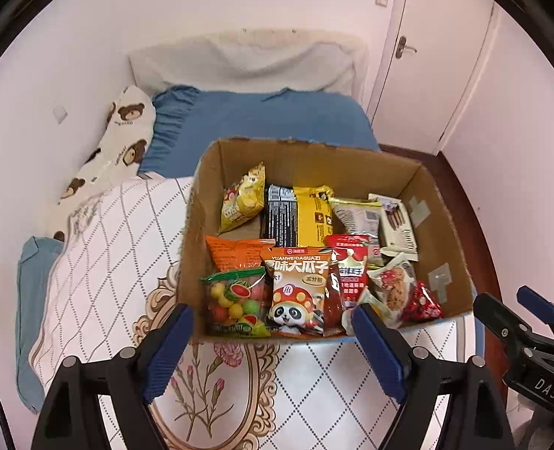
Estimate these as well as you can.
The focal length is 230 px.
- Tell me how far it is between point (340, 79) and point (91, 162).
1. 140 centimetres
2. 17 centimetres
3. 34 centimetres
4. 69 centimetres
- 1. 140 centimetres
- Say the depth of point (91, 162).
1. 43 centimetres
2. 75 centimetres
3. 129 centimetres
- 2. 75 centimetres
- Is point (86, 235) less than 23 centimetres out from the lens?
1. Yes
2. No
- 2. No
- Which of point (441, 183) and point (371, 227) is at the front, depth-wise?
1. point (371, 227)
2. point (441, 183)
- 1. point (371, 227)
